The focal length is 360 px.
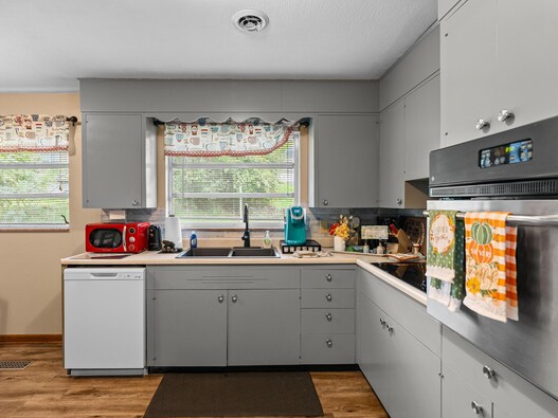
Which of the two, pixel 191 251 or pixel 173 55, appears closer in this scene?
pixel 173 55

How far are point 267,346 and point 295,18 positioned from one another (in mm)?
2199

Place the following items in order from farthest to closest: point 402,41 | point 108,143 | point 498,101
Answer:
1. point 108,143
2. point 402,41
3. point 498,101

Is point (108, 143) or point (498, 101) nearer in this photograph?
point (498, 101)

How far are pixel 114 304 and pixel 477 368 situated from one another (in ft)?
7.35

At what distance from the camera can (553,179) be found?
35.2 inches

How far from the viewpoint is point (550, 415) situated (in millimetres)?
954

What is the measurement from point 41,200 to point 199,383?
229cm

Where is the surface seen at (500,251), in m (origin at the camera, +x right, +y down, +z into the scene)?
(0.60, 0.12, 1.01)

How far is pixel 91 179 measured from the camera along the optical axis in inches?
113

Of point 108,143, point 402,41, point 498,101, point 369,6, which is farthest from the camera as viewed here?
point 108,143

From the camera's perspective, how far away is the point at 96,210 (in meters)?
3.26

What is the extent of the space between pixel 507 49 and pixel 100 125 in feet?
9.15

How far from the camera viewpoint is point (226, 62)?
8.68 feet

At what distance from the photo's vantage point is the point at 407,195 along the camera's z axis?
258 centimetres

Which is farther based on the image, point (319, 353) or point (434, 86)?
point (319, 353)

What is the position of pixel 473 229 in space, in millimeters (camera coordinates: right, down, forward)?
(591, 62, 1124)

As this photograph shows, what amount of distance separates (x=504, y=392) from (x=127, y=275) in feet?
7.39

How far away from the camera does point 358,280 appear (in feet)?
8.70

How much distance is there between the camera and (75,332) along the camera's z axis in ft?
8.19

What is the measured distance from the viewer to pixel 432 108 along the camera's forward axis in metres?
2.17

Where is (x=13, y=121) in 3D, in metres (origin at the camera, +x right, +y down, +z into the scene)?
(-2.41, -0.80, 3.14)

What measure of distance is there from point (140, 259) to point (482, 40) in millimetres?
2352
